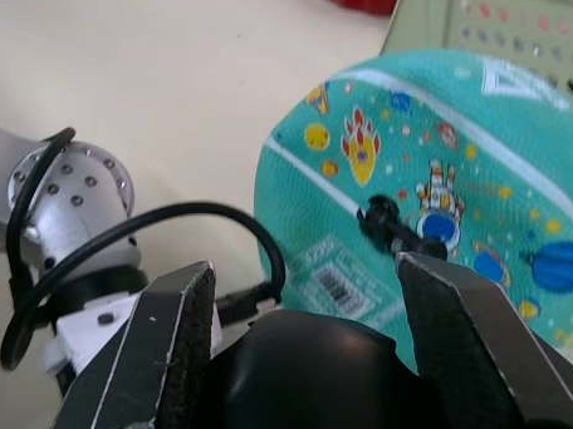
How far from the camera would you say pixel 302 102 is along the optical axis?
0.831 feet

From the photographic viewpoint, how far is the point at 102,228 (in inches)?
8.70

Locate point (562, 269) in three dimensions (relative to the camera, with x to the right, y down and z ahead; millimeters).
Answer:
(107, 21, 195)

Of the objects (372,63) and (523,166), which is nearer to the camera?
(523,166)

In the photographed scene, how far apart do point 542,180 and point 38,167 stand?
8.27 inches

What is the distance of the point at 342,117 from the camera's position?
0.237 meters

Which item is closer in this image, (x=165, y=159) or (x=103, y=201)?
(x=103, y=201)

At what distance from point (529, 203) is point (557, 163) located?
0.019 m

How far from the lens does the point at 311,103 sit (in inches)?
9.74

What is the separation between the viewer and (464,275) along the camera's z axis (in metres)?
0.081

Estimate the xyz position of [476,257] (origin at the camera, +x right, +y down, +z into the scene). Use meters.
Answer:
(0.080, 0.018, 0.210)

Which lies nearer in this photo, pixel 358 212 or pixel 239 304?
pixel 239 304

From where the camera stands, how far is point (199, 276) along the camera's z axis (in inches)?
3.37

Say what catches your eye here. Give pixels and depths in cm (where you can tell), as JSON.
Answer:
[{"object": "black handle", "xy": [303, 412], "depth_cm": 7.0}, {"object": "needle", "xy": [388, 223]}]

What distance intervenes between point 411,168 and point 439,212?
23 mm

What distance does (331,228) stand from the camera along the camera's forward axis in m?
0.242

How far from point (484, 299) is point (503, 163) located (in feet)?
0.451

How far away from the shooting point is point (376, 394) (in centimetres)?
7.5
